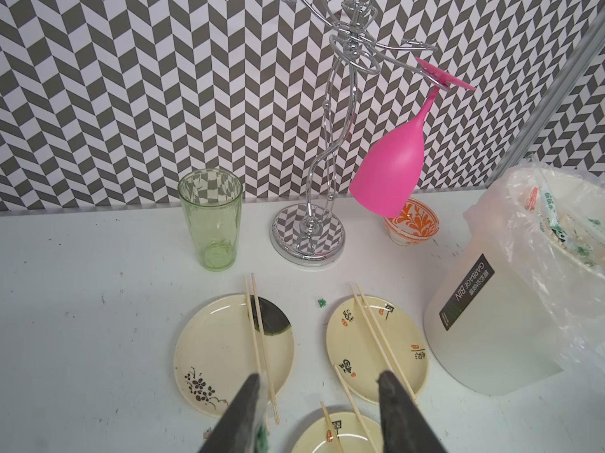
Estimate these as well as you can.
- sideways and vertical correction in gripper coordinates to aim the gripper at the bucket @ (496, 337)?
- 0.219 m right and 0.166 m down
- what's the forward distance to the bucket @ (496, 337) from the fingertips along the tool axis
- about 0.169 m
